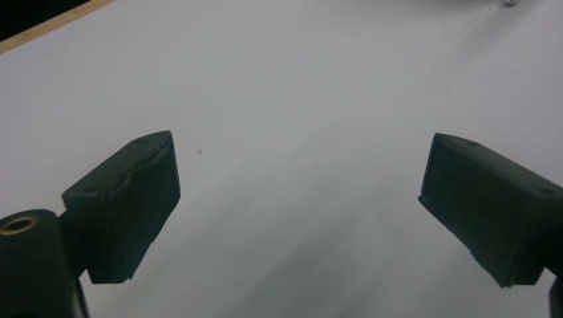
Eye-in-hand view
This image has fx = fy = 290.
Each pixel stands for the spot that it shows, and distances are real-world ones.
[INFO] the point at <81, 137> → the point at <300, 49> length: 17 cm
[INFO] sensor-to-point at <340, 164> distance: 15 cm
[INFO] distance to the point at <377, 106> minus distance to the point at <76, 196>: 11 cm
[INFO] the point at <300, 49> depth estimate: 22 cm
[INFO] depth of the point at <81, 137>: 20 cm
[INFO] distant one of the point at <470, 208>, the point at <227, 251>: The point at <227, 251>
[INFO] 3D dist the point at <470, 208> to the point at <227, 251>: 10 cm
